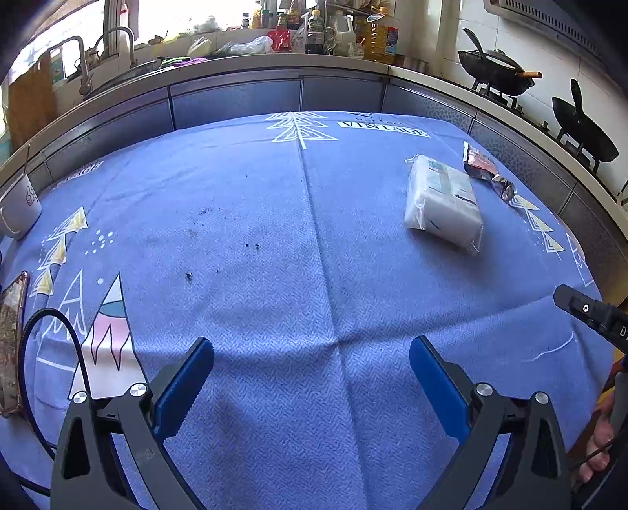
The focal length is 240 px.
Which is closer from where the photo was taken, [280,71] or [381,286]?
[381,286]

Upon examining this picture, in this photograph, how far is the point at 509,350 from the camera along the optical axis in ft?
0.411

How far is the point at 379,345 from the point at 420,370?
33 mm

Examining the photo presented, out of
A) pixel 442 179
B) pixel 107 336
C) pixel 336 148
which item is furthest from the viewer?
pixel 336 148

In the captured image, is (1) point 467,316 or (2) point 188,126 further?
(2) point 188,126

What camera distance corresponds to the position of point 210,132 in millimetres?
312

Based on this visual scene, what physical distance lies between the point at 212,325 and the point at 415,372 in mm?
115

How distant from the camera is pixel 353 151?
26.8 cm

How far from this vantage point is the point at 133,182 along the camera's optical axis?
0.225 meters

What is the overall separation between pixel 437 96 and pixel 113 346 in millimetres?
943

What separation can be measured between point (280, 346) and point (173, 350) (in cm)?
6.3

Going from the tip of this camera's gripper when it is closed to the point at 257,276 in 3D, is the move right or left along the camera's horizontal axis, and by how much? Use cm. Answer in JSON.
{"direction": "left", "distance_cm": 3.3}

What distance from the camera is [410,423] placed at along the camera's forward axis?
10.2cm

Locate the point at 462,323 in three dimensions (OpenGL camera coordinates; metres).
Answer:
(0.105, -0.036, -0.139)

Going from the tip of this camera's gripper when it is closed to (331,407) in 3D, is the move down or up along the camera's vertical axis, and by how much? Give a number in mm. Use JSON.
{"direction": "down", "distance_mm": 34}

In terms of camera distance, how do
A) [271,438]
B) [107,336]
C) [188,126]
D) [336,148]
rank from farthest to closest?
[188,126]
[336,148]
[107,336]
[271,438]

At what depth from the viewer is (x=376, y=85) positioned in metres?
0.682

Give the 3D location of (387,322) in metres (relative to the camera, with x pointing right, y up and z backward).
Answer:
(0.046, -0.031, -0.137)

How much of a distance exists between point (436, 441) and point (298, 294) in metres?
0.122

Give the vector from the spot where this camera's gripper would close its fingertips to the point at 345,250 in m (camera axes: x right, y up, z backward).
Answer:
(0.025, 0.048, -0.038)

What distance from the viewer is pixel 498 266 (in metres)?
0.170

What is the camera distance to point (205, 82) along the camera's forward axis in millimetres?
426

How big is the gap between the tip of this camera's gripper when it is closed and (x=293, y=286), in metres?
0.032

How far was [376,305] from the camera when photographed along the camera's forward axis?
5.66 inches

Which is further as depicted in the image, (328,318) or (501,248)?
(501,248)

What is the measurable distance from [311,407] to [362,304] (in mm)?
68

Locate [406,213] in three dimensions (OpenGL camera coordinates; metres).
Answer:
(0.079, 0.047, -0.184)
